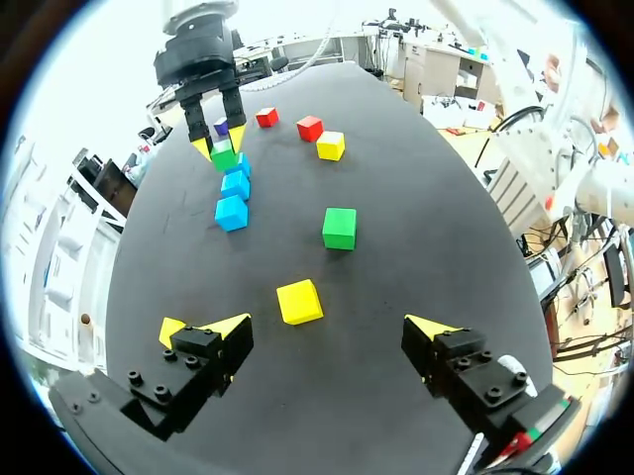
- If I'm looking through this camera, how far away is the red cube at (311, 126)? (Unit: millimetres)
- Roughly 286 mm.
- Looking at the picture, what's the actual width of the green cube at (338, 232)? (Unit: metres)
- 0.029 m wide.
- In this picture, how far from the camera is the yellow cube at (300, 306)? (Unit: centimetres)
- Looks like 16.3 cm.
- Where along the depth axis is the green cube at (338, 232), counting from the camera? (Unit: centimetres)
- 19.1 cm.
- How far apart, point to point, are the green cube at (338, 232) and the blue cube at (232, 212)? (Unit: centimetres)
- It's about 12.5 cm.
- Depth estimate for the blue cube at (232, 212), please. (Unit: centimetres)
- Maybe 22.1 cm.
